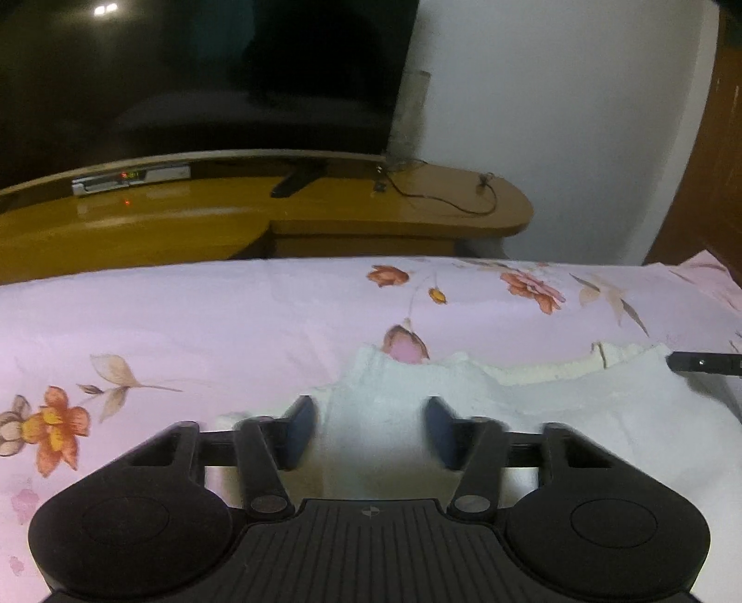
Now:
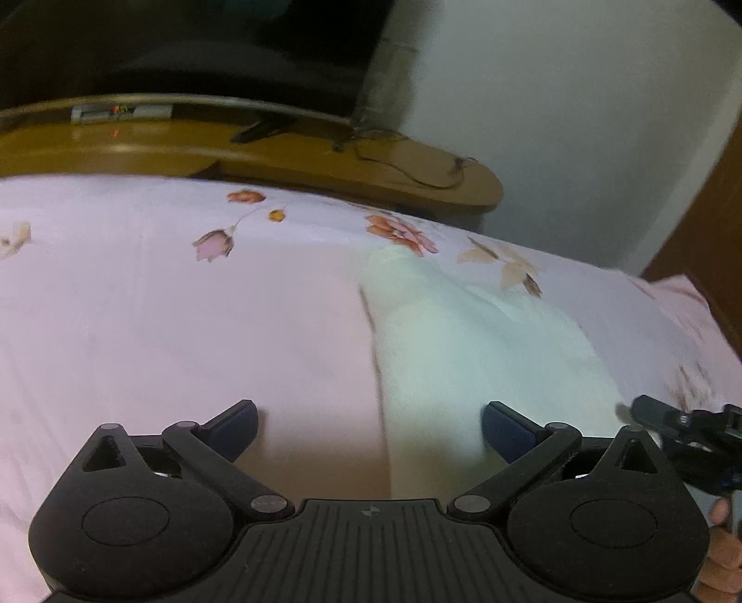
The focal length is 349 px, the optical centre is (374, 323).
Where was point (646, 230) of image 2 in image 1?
[649, 206]
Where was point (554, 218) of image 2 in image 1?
[569, 215]
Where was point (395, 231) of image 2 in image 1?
[526, 286]
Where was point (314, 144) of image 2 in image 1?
[354, 187]
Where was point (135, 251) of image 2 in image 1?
[323, 379]
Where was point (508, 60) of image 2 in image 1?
[507, 69]
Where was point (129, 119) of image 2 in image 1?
[140, 185]
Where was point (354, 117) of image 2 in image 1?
[387, 152]
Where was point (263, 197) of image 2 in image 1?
[406, 274]
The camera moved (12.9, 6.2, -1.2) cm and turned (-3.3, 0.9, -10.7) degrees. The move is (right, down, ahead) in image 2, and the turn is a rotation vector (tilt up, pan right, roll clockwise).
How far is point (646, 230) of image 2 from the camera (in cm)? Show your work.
In image 1: (649, 206)
Lens distortion: too large to triangulate
Depth ~ 133.1 cm
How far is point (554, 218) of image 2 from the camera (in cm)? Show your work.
In image 1: (569, 215)
Lens distortion: too large to triangulate
Depth ~ 121.9 cm
